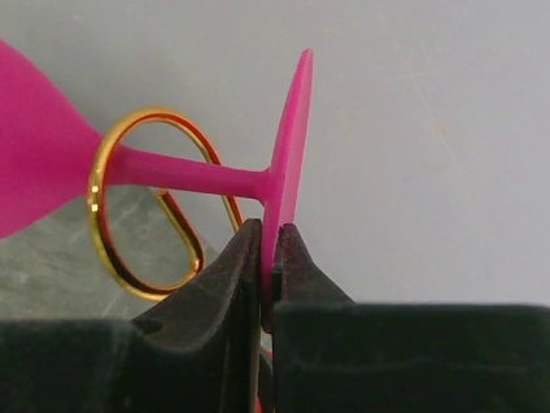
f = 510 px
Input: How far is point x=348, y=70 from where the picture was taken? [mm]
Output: 323 mm
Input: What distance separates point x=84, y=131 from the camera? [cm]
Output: 14.1 cm
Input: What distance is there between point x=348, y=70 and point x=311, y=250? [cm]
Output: 23.6 cm
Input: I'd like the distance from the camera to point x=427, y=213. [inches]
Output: 16.5 in
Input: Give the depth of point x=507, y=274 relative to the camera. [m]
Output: 0.451 m
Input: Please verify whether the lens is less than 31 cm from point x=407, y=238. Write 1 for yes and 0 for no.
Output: 0
